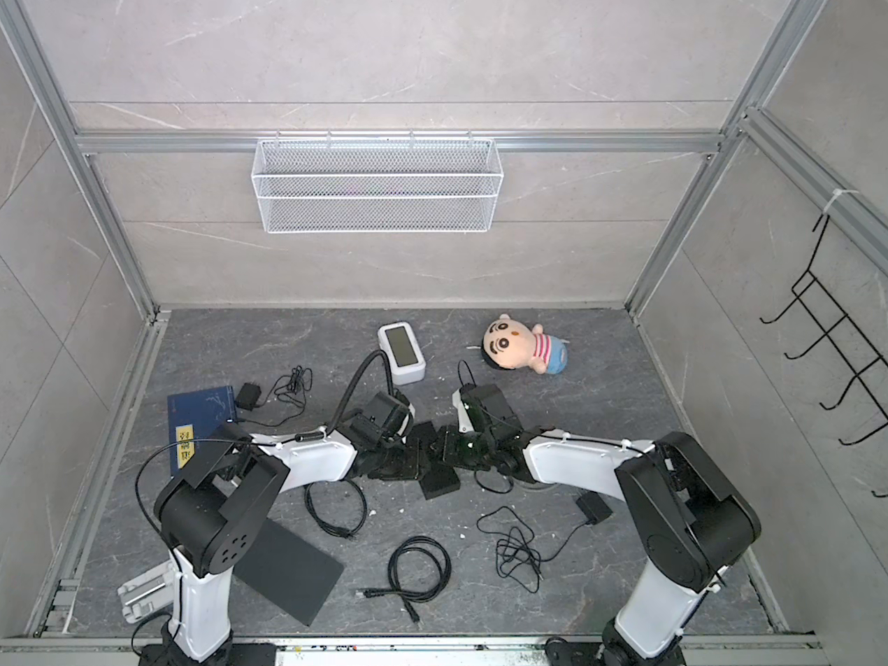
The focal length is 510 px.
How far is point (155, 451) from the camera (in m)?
0.99
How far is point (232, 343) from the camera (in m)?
1.17
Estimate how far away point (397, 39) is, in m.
0.81
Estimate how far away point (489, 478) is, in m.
0.94
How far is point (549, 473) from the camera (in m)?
0.67
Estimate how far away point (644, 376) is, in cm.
111.6
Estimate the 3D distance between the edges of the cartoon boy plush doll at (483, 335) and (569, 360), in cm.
18.1
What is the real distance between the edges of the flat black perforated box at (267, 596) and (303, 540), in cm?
9.9
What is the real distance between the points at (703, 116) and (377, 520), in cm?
93.7
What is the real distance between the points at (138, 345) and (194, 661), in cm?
79.7
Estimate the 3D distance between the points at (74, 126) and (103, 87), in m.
0.09
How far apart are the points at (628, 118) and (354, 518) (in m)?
0.87
